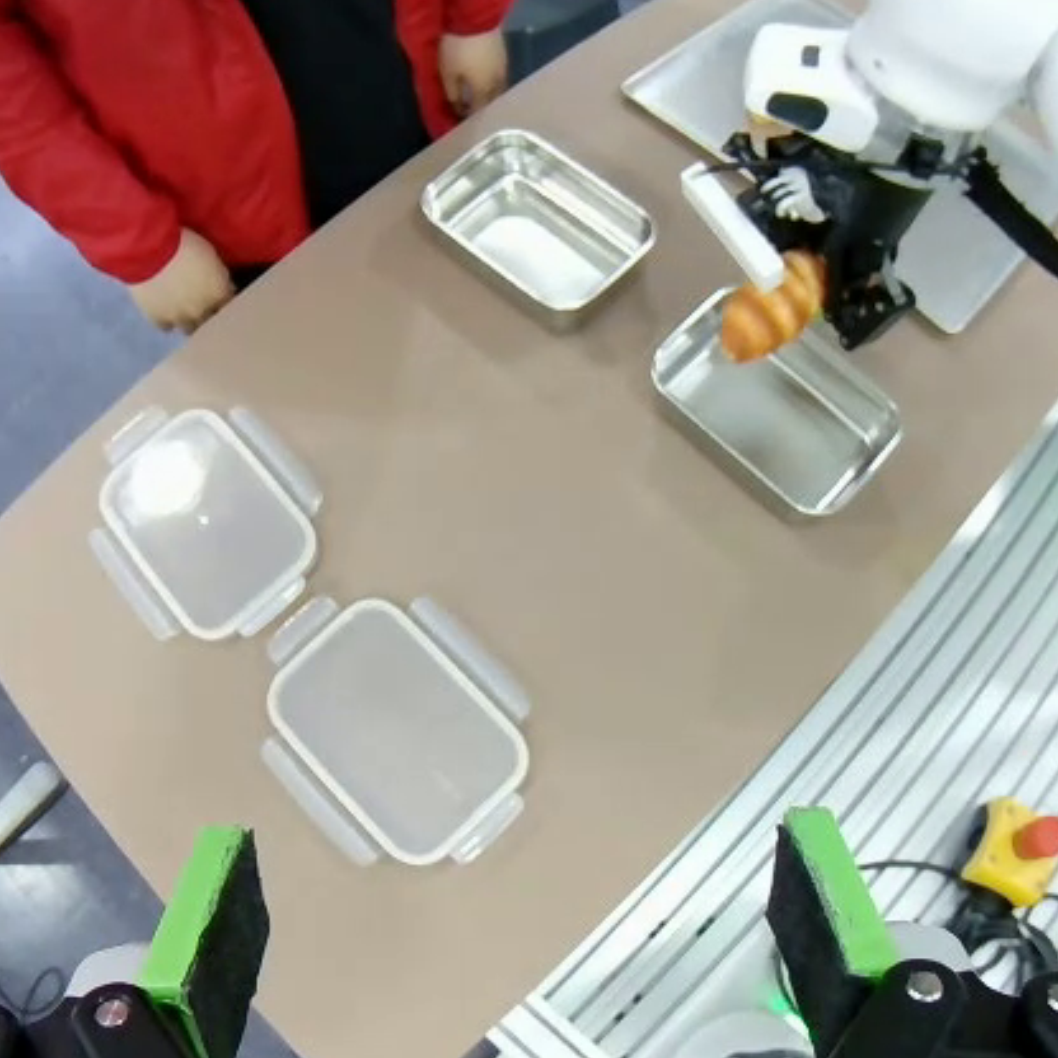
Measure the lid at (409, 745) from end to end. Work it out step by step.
Physical span ≈ 18.9 cm
Edge pixels: (308, 640), (479, 818)
Span in the image = √((479 − 308)² + (818 − 640)²) = 247 px
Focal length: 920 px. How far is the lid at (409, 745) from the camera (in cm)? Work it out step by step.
Distance = focal length × physical span ÷ span in the image = 920 × 18.9 ÷ 247 = 70.4 cm
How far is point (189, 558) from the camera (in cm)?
72.0
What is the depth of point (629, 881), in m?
0.646
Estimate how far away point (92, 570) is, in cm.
72.5
